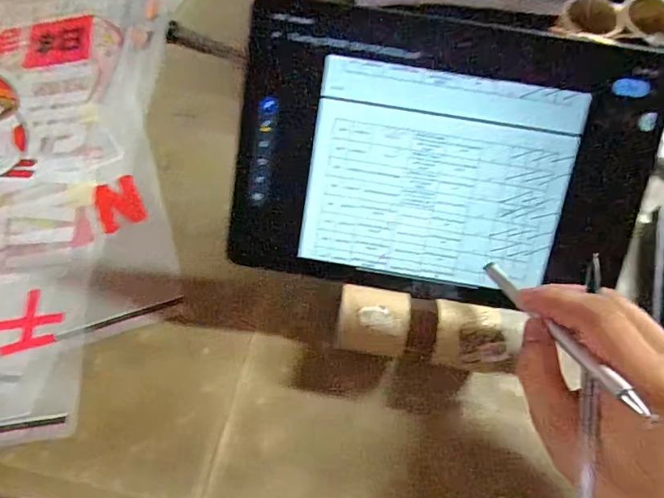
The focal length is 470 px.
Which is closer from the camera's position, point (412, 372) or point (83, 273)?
point (412, 372)

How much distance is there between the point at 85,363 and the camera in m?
0.318

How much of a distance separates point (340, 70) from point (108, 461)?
0.911 feet

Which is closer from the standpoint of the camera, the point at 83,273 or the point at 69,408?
the point at 69,408

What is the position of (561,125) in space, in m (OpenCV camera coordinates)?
(0.135, -0.072, 0.283)

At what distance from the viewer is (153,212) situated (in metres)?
0.380

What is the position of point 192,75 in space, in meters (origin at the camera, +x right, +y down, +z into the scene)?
(-0.131, -0.163, 0.449)

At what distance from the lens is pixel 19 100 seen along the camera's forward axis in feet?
1.444

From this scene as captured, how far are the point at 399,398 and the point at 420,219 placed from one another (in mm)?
119

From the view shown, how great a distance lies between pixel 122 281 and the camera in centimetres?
34.9

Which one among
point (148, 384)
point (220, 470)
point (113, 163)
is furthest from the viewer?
point (113, 163)

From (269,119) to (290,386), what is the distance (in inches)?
6.76

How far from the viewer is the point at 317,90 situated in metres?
0.287

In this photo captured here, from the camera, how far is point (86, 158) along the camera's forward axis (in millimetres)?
409

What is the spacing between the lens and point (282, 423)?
0.298 meters

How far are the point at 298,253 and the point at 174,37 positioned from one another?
30.9 cm

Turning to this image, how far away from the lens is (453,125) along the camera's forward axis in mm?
288

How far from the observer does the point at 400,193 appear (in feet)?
0.977

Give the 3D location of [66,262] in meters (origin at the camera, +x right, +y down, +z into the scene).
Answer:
(-0.201, 0.011, 0.357)

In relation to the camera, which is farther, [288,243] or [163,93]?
[163,93]

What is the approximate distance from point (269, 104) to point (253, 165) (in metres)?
0.038

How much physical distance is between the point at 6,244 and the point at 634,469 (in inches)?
16.96

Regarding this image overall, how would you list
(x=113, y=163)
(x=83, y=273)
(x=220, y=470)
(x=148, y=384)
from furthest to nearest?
(x=113, y=163), (x=83, y=273), (x=148, y=384), (x=220, y=470)
